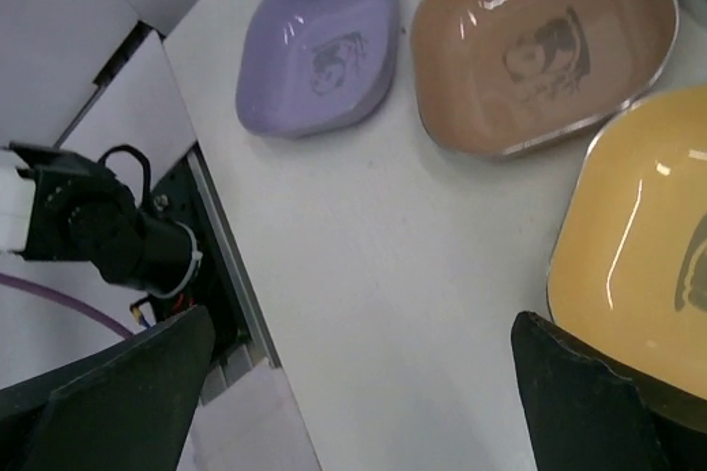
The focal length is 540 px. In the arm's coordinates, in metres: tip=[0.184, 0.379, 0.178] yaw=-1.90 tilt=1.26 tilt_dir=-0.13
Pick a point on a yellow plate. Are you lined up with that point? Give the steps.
Yellow plate: at (684, 270)
Where the gripper would land, going straight down: (538, 378)
Offset right in the picture ≈ 0.077 m
Offset up in the picture ≈ 0.047 m
Picture right, in the arm's axes = (cos(yaw), sin(yaw)) = (cos(-1.90), sin(-1.90)) = (-0.323, -0.946)
Picture up, in the arm's axes = (-sin(yaw), cos(yaw)) = (0.946, -0.323)
Move = offset right * picture right + offset up * picture up = 0.077 * (-0.323, -0.946) + 0.047 * (0.946, -0.323) = (0.020, -0.088) m
New position = tip + move = (0.184, 0.379) + (0.020, -0.088) = (0.204, 0.291) m
Length of the move = sqrt(0.020^2 + (-0.088)^2) = 0.090 m
Lined up (within 0.02 m)? 0.090 >= 0.02, so no
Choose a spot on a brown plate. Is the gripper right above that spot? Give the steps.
Brown plate: at (548, 27)
Where the gripper would land, going straight down: (538, 378)
Offset right in the picture ≈ 0.027 m
Offset up in the picture ≈ 0.211 m
Picture right, in the arm's axes = (cos(yaw), sin(yaw)) = (cos(-1.90), sin(-1.90)) = (-0.323, -0.946)
Picture up, in the arm's axes = (-sin(yaw), cos(yaw)) = (0.946, -0.323)
Move = offset right * picture right + offset up * picture up = 0.027 * (-0.323, -0.946) + 0.211 * (0.946, -0.323) = (0.191, -0.094) m
New position = tip + move = (0.184, 0.379) + (0.191, -0.094) = (0.375, 0.285) m
Length of the move = sqrt(0.191^2 + (-0.094)^2) = 0.213 m
Lined up (within 0.02 m)? 0.213 >= 0.02, so no
